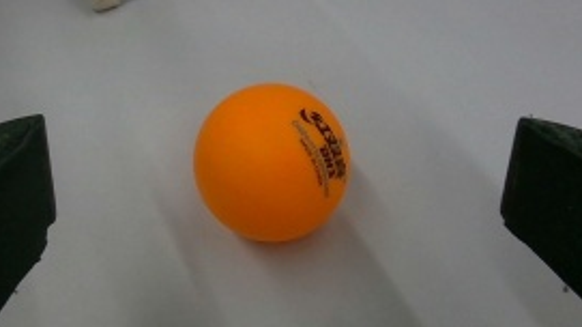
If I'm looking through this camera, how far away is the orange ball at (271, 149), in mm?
approximately 104mm
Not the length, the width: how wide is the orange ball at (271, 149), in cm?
approximately 3.7cm
